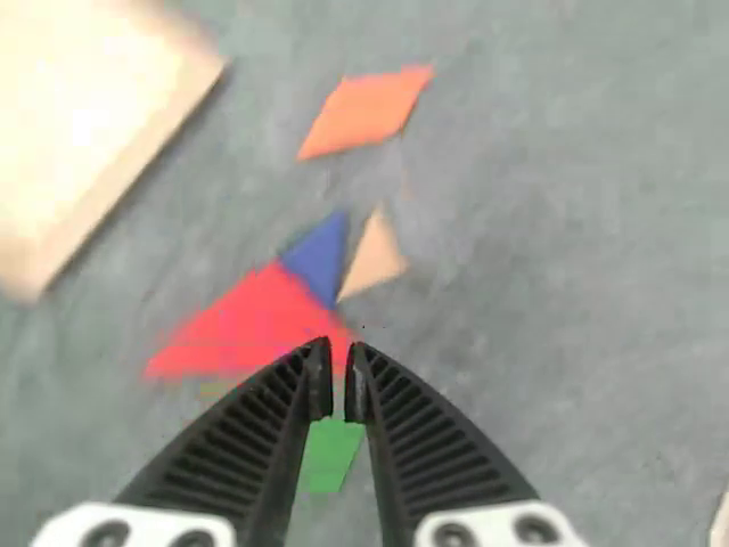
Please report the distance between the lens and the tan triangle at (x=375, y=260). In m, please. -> 0.240 m
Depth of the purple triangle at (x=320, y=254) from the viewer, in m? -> 0.227 m
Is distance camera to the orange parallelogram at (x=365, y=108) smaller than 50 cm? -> Yes
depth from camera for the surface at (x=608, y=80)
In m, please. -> 0.284 m
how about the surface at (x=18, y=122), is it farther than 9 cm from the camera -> Yes
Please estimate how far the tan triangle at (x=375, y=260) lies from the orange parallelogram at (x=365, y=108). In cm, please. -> 6.8 cm
